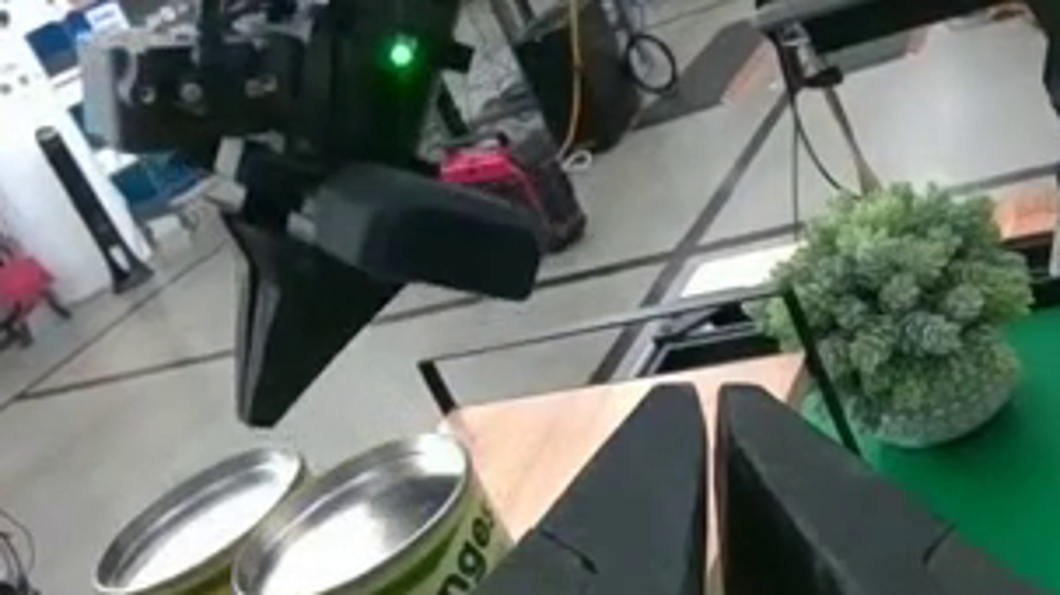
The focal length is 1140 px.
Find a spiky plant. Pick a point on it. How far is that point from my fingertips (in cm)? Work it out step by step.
Where the fingertips would meet: pixel (709, 433), depth: about 11.0 cm
Spiky plant: pixel (900, 274), depth: about 58.8 cm
Forward = object depth - fingertip depth = 58.8 - 11.0 = 47.8 cm
Right of the fingertips: about 14.3 cm
Down from the fingertips: about 0.2 cm
Total distance = sqrt(forward^2 + right^2 + down^2) = sqrt(47.8^2 + 14.3^2 + 0.2^2) = 49.9 cm
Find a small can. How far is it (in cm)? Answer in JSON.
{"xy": [365, 558], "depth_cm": 27.6}
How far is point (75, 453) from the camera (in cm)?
400.0
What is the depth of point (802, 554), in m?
0.073
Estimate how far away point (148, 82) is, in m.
0.318
